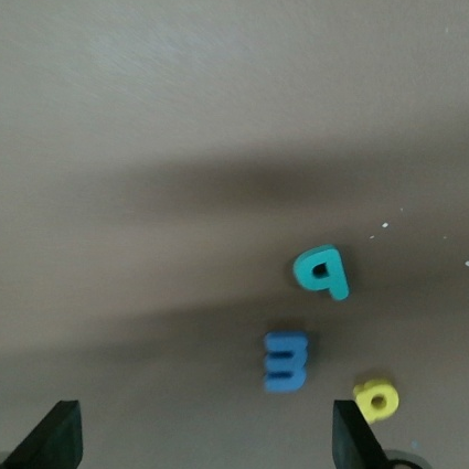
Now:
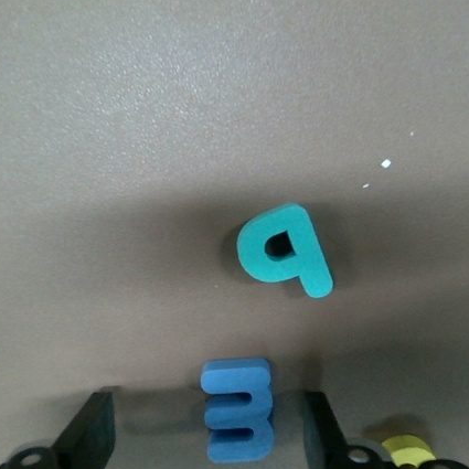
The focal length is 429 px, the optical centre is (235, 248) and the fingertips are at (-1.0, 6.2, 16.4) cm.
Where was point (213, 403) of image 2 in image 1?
[270, 356]
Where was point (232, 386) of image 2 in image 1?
[283, 348]
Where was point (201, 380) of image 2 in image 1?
[264, 343]
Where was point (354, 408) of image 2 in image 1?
[353, 361]
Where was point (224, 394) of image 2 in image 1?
[278, 352]
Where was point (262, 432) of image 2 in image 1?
[298, 374]
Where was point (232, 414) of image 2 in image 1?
[281, 364]
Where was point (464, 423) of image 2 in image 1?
[415, 371]
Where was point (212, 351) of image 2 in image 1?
[272, 326]
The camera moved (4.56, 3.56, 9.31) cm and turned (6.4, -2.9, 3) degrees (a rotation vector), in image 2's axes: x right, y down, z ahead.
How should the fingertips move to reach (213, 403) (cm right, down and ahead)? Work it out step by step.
In image 1: (270, 356)
Lens distortion: small
With the camera's turn undone = (270, 356) rotated by (-6.4, 2.9, -3) degrees = (301, 407)
Parallax in x = 301 - 213 = 88 px
Pixels from centre = 301 - 235 = 66 px
Depth = (focal length × move right - pixels from centre × move ahead) / parallax = (429 × 4.56 - 66 × 9.31) / 88 = (1956.24 - 614.46) / 88 = 1341.78 / 88 = 15.2 cm
Right of the camera = (x - centre x) × depth / focal length = (213 - 235) × 15.2 / 429 = -0.8 cm
Down from the camera = (y - centre y) × depth / focal length = (403 - 248) × 15.2 / 429 = 5.5 cm
From the fingertips = (right, down, depth) - fingertips = (-0.8, 5.5, 15.2) - (-1.0, 6.2, 16.4) = (0.2, -0.7, -1.2) cm
If I closed now, would that point be between the fingertips? yes
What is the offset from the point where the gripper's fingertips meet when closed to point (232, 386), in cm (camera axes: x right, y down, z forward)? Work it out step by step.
In image 1: (283, 348)
Lens distortion: small
With the camera's turn undone = (283, 348) rotated by (-6.4, 2.9, -3) degrees = (314, 398)
Parallax in x = 314 - 232 = 82 px
Pixels from centre = 314 - 235 = 79 px
Depth = (focal length × move right - pixels from centre × move ahead) / parallax = (429 × 4.56 - 79 × 9.31) / 82 = (1956.24 - 735.49) / 82 = 1220.75 / 82 = 14.9 cm
Right of the camera = (x - centre x) × depth / focal length = (232 - 235) × 14.9 / 429 = -0.1 cm
Down from the camera = (y - centre y) × depth / focal length = (386 - 248) × 14.9 / 429 = 4.8 cm
From the fingertips = (right, down, depth) - fingertips = (-0.1, 4.8, 14.9) - (-1.0, 6.2, 16.4) = (0.9, -1.4, -1.5) cm
If I closed now, would that point be between the fingertips? maybe
